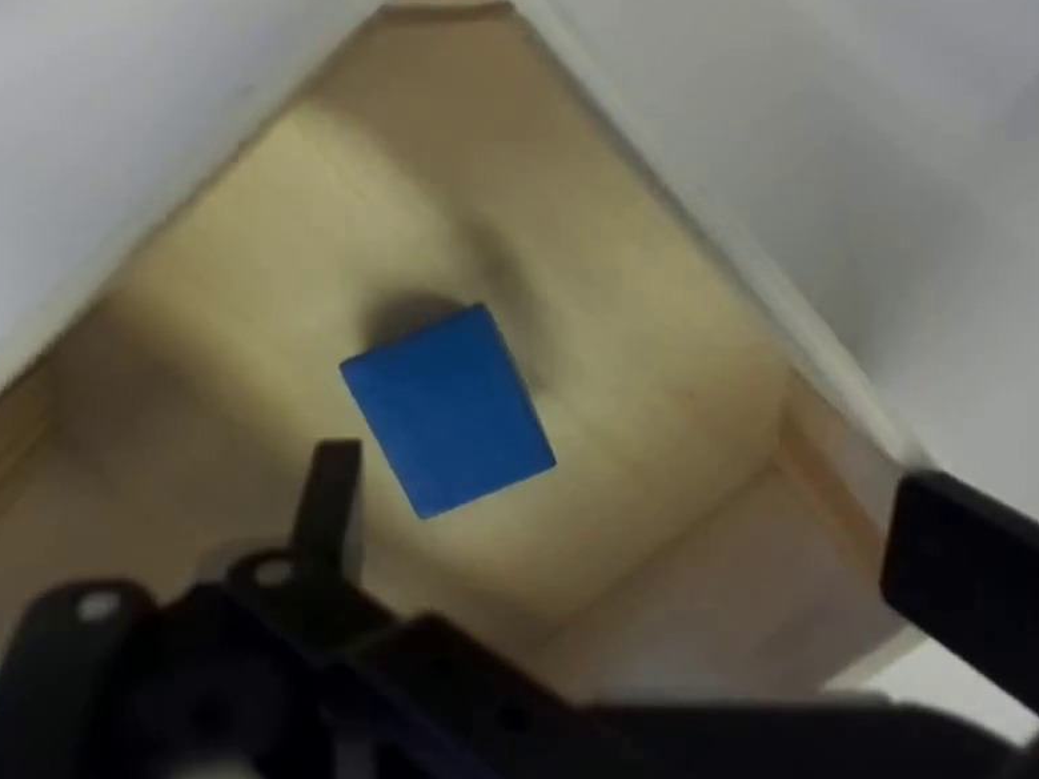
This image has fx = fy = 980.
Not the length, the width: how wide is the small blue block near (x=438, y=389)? It's about 29 mm across.
